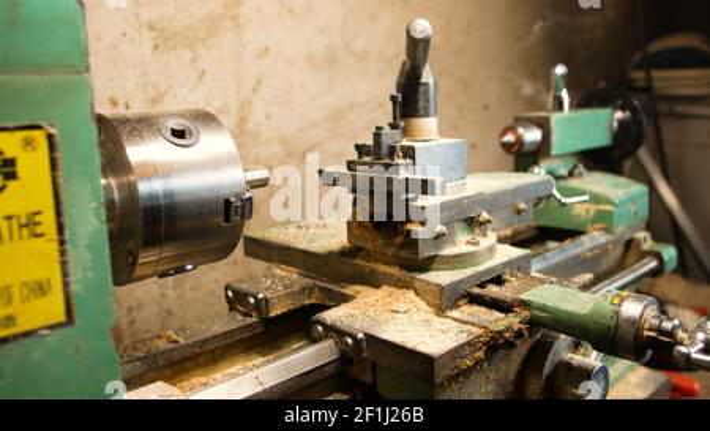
longest side of the black machine part at pixel 418,73 (cm)	8
the black machine part at pixel 418,73 width (cm)	3
